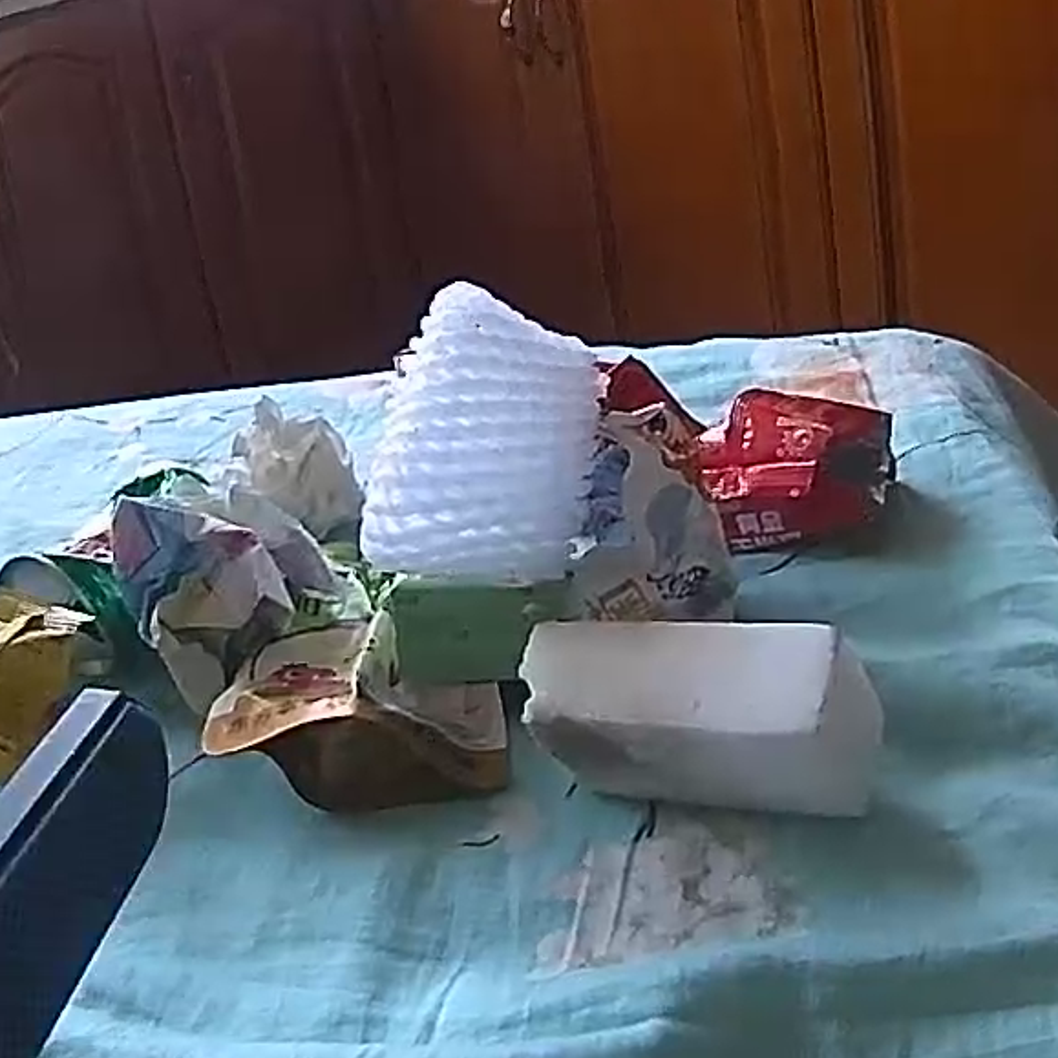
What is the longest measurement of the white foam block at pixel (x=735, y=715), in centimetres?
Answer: 8.4 cm
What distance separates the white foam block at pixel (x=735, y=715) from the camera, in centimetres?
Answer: 23.7 cm
